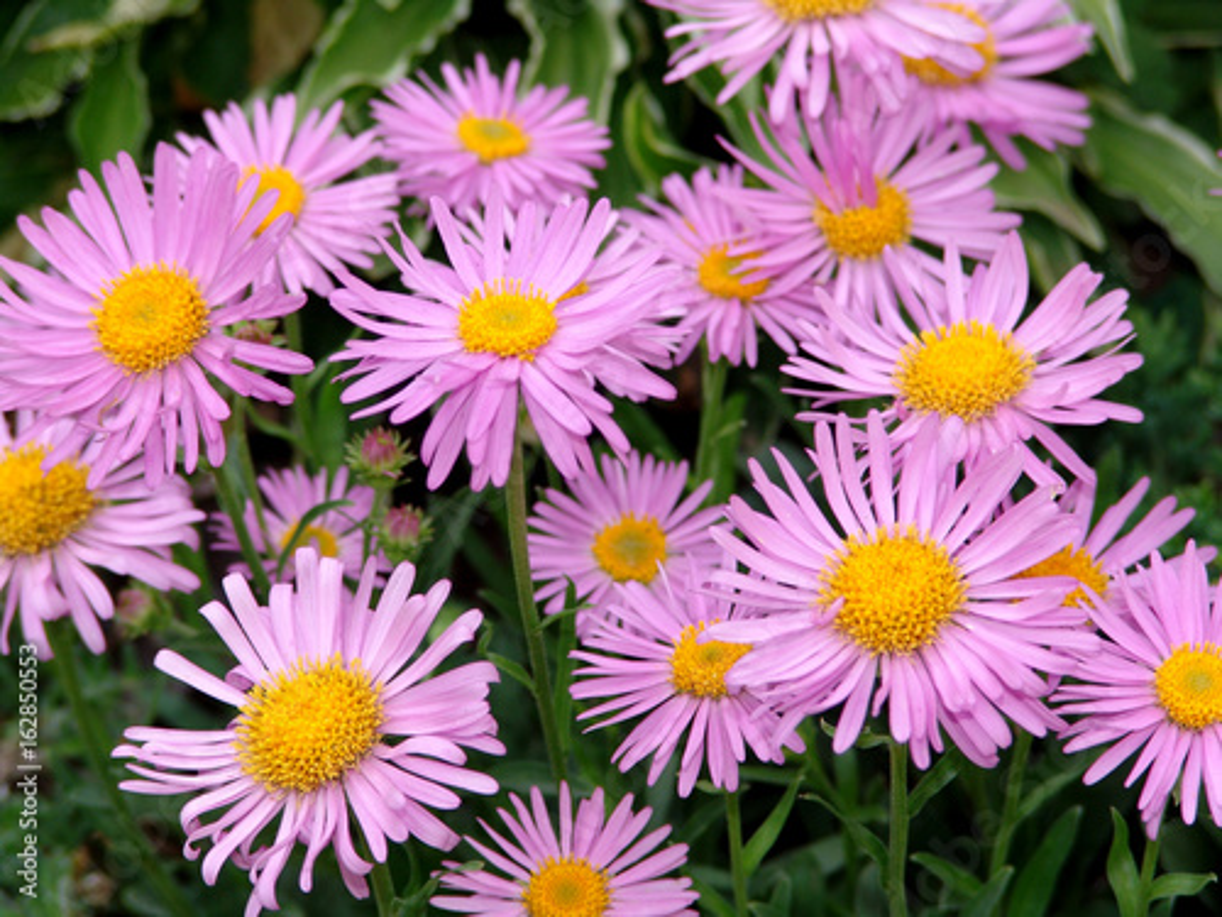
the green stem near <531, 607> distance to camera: 0.241 m
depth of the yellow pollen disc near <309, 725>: 0.225 m
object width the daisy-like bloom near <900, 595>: 0.039 m
